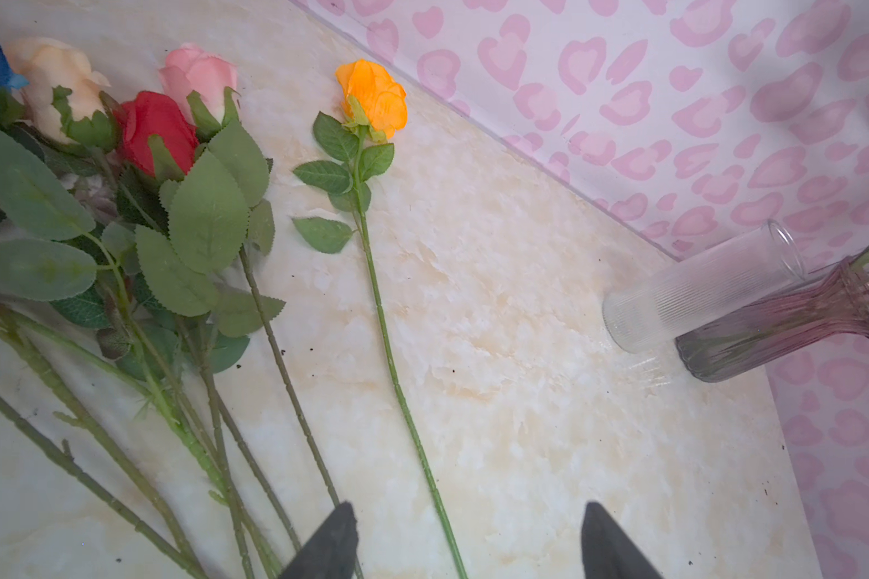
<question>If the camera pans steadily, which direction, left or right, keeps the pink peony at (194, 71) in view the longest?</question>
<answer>left</answer>
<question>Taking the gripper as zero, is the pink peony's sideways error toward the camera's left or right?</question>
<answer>left</answer>
